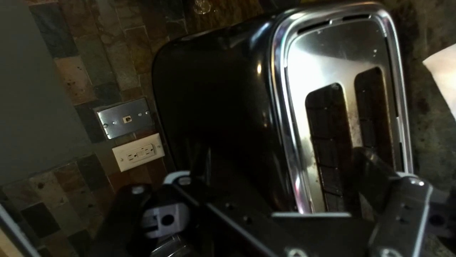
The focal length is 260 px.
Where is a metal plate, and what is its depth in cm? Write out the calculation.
Location: (125, 118)
Edge pixels: (102, 125), (149, 111)
Apparent span = sqrt((149 - 102)^2 + (125 - 111)^2) = 49 px
Real span ≈ 11.4 cm
Distance = focal length * real span / apparent span = 260 * 11.4 / 49 = 60.5 cm
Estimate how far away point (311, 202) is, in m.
0.17
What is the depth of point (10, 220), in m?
0.60
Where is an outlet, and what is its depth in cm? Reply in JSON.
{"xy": [133, 154], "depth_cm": 68.1}
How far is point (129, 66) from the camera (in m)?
0.60
